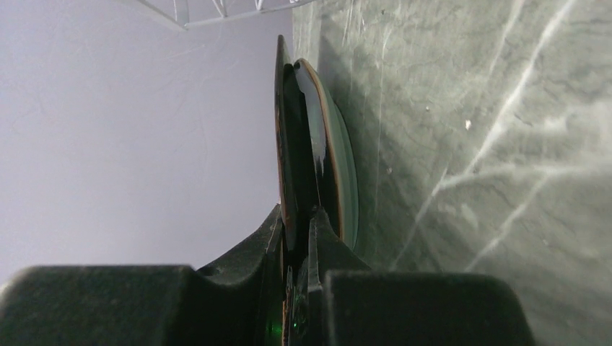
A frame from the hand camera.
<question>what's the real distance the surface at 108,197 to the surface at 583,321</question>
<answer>Close to 61.0 cm.</answer>
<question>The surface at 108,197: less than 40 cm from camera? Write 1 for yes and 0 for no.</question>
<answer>0</answer>
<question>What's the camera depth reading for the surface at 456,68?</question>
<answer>The camera is 10.1 cm from the surface at 456,68.</answer>
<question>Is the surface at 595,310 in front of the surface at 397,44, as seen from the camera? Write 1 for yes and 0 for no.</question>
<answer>1</answer>
